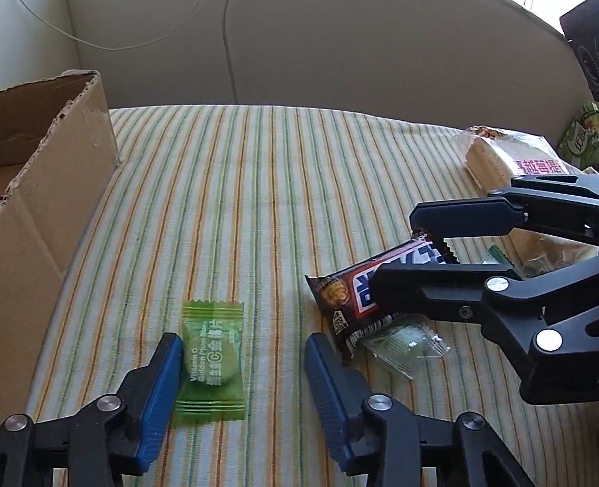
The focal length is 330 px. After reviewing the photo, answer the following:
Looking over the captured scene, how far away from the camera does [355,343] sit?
0.120 metres

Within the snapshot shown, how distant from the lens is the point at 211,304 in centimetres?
13.0

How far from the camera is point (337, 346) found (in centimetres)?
12.4

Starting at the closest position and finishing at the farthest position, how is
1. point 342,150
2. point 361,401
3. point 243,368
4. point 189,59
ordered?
point 361,401 < point 243,368 < point 342,150 < point 189,59

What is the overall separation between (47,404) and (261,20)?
0.571 m

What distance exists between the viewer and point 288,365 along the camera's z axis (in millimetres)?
120

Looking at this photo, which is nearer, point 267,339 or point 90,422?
point 90,422

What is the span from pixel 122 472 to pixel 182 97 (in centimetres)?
61.4

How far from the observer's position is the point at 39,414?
83 mm

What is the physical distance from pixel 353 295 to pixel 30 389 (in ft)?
0.454

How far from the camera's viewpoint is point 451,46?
1.636 ft

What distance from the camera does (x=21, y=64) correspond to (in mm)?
289

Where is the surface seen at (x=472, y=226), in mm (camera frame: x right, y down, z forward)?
(86, -9, 144)

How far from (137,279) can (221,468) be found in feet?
0.291

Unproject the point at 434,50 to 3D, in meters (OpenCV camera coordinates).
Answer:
(0.273, -0.364, 0.507)

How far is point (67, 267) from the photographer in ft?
0.404
